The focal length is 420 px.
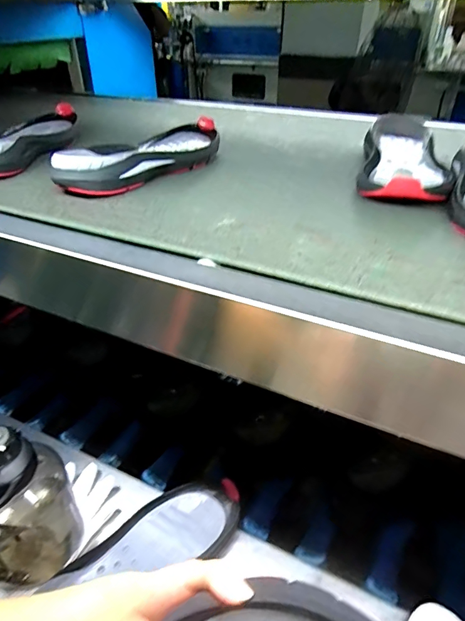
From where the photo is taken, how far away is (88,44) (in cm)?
112.3

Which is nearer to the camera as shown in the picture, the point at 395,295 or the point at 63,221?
the point at 395,295

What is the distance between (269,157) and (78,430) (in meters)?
0.62

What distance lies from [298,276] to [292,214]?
0.431 ft

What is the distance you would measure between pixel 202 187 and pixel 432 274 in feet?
1.05

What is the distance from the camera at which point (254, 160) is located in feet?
2.21

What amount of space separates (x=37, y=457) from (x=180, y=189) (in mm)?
386

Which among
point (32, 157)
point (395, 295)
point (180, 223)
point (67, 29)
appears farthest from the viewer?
point (67, 29)

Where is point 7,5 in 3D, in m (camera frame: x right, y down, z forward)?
(-0.425, -0.577, 0.792)

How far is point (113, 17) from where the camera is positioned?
1100 mm

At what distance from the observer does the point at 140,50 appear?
1.27m

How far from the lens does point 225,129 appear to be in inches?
32.16

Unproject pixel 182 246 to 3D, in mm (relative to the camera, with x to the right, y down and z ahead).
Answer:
(-54, -68, 446)

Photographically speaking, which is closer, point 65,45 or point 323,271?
point 323,271

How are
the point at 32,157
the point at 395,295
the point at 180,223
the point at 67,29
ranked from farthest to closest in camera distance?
the point at 67,29
the point at 32,157
the point at 180,223
the point at 395,295

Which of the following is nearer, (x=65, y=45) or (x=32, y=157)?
(x=32, y=157)

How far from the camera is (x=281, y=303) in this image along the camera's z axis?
1.161ft

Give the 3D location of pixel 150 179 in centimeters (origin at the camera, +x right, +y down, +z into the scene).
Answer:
(-11.7, -18.5, 59.3)

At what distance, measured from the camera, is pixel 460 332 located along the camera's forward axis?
321mm

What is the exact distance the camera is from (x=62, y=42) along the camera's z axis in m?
1.05

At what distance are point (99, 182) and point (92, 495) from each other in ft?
1.50

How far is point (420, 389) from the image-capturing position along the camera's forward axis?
2.102 ft

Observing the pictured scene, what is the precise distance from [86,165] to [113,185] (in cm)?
4.0
